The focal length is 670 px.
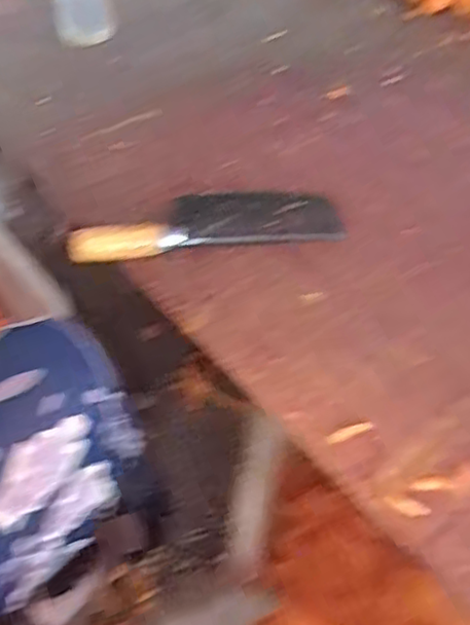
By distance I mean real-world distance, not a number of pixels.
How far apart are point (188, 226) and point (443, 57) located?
53.8 centimetres

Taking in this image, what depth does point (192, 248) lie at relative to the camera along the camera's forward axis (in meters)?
0.638

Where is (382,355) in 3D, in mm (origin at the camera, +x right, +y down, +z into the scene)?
(118, 32, 554)

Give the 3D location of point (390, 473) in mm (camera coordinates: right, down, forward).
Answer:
(105, 107, 477)

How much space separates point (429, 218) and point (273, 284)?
7.21 inches

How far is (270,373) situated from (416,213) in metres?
0.254

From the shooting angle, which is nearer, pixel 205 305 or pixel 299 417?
pixel 299 417

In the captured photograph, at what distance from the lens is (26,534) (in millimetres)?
420

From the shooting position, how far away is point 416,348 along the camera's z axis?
0.556 metres

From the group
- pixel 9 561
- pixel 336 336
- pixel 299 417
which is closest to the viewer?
pixel 9 561

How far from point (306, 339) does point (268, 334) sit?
3.2cm

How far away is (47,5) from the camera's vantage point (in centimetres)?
121.7

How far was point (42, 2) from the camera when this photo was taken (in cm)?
123.3

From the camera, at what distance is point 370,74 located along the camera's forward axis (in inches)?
35.38

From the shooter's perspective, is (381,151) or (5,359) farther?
(381,151)

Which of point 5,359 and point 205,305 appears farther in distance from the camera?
point 205,305

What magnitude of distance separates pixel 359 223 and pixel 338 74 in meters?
0.335

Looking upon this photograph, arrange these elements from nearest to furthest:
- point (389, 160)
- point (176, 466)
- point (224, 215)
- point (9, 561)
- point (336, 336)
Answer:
1. point (9, 561)
2. point (336, 336)
3. point (224, 215)
4. point (389, 160)
5. point (176, 466)

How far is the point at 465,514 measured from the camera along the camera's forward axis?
1.496ft

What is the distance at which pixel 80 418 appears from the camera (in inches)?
16.93

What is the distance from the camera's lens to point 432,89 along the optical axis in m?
0.875

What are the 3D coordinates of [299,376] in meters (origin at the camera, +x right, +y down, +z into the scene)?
(0.050, 0.049, 0.539)

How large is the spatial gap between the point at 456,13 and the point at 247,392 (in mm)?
833
